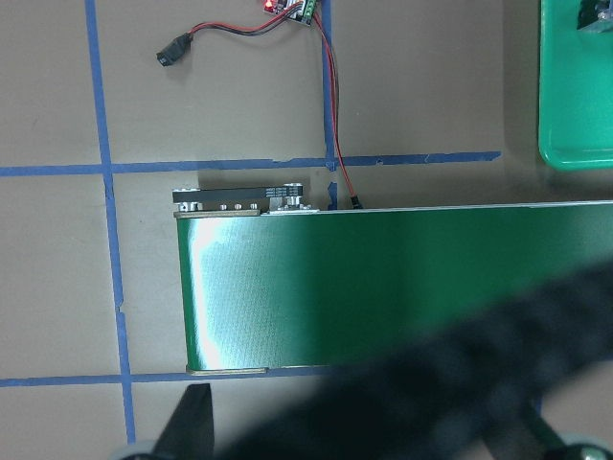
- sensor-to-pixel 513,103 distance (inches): 18.8
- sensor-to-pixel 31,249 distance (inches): 19.1
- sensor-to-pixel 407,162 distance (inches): 19.0
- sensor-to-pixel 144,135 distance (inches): 18.6
